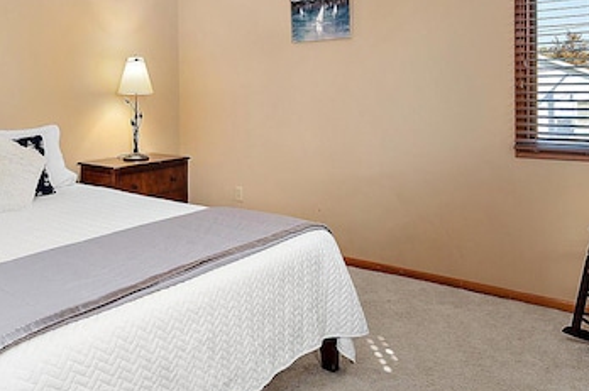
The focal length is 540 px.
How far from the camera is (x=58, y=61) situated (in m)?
3.67

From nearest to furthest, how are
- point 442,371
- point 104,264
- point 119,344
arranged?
1. point 119,344
2. point 104,264
3. point 442,371

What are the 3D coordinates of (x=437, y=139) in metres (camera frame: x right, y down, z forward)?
(0.91, -0.38, 3.73)

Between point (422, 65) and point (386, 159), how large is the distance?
0.68m

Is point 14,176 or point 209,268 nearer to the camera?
point 209,268

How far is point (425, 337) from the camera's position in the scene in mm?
3004

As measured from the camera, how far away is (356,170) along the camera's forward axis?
13.4 feet

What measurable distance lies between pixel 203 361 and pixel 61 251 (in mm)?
658

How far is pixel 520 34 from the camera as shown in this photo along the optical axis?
3387mm

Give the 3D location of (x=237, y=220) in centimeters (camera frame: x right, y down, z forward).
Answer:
(-26, 11, 245)

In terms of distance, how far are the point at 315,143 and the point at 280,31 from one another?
0.93 meters

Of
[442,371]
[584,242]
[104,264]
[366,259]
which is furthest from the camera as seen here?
[366,259]

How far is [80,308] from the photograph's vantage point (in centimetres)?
144

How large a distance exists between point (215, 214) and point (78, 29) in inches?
85.9

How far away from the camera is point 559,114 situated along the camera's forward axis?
11.1 ft

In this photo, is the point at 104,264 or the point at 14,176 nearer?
the point at 104,264

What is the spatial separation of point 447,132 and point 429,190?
0.40m

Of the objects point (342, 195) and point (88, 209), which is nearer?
point (88, 209)

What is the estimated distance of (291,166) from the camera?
14.3 ft

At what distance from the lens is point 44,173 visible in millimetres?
3047

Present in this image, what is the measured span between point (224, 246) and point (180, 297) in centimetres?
41

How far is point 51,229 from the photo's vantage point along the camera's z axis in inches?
89.6

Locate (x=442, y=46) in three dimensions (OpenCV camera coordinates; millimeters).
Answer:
(935, -971, 3634)
